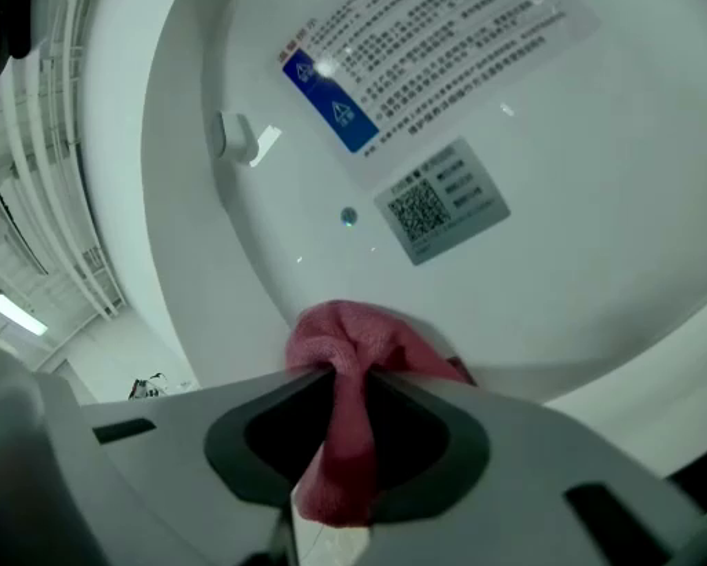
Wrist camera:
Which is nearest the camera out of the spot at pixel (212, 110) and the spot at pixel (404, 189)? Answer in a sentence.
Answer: Between the spot at pixel (404, 189) and the spot at pixel (212, 110), the nearer to the camera turns out to be the spot at pixel (404, 189).
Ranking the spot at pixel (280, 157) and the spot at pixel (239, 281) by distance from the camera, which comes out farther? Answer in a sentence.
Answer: Checking the spot at pixel (280, 157) against the spot at pixel (239, 281), the farther from the camera turns out to be the spot at pixel (239, 281).
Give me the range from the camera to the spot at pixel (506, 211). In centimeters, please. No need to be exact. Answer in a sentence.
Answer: The distance between the lens and the spot at pixel (506, 211) is 7 cm.
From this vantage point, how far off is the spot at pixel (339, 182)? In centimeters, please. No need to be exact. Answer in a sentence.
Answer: The camera sees the spot at pixel (339, 182) at a depth of 10 cm.
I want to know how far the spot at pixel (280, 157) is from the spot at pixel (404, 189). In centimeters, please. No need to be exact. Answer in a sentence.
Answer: The spot at pixel (280, 157) and the spot at pixel (404, 189) sit about 8 cm from each other.
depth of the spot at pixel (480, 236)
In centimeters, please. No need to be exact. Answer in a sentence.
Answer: The camera is separated from the spot at pixel (480, 236) by 8 cm.
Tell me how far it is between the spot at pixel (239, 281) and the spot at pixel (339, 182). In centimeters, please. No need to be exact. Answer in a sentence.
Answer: As the crow flies, the spot at pixel (239, 281) to the spot at pixel (339, 182) is 10 cm.
